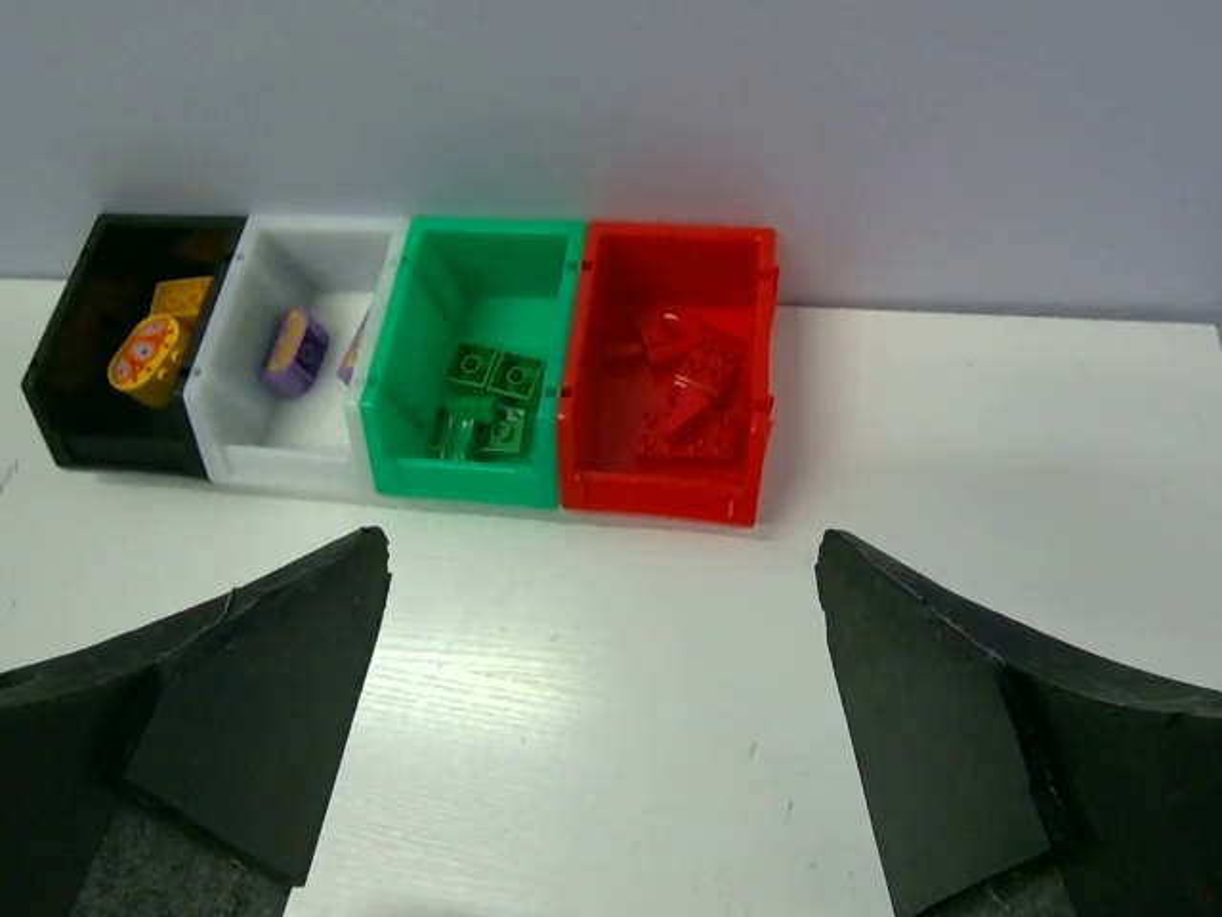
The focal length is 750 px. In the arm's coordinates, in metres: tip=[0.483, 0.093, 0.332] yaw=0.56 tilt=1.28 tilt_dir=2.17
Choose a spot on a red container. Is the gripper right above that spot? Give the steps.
Red container: at (663, 421)
Where the gripper would land: (690, 699)
Offset right in the image ~ -0.012 m
Offset up in the image ~ 0.168 m
Image right, in the arm's axes = (cos(yaw), sin(yaw)) = (cos(0.56), sin(0.56)) = (0.847, 0.531)
Image up, in the arm's axes = (-sin(yaw), cos(yaw)) = (-0.531, 0.847)
Move = offset right * image right + offset up * image up = -0.012 * (0.847, 0.531) + 0.168 * (-0.531, 0.847) = (-0.099, 0.136) m
New position = tip + move = (0.483, 0.093) + (-0.099, 0.136) = (0.384, 0.229) m
Distance to move = sqrt((-0.099)**2 + 0.136**2) = 0.168 m
Lined up (within 0.02 m)? 0.168 >= 0.02, so no
